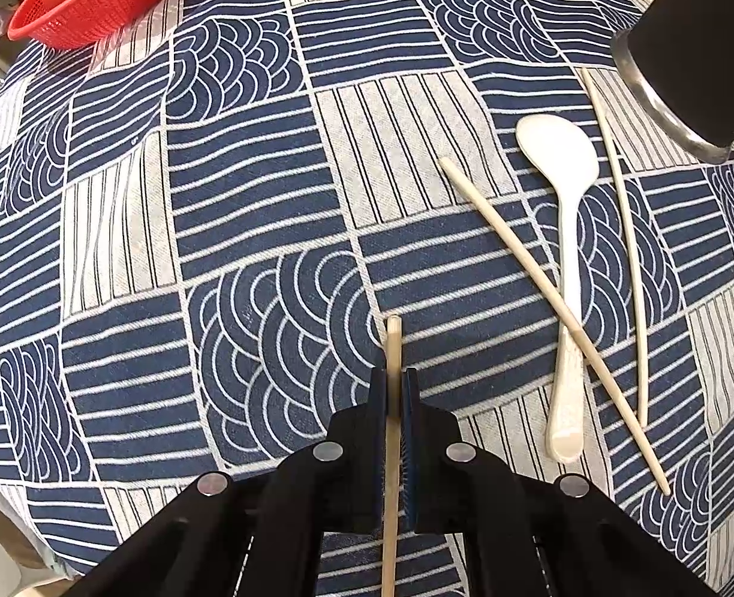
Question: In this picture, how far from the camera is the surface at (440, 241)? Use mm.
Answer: ~138 millimetres

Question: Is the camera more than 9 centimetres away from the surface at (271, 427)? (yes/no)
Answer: yes

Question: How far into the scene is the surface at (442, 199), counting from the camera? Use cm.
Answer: ~14.1 centimetres

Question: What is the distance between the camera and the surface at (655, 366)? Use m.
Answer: ~0.129 metres

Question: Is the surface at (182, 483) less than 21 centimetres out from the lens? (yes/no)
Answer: yes

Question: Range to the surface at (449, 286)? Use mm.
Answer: ~135 millimetres

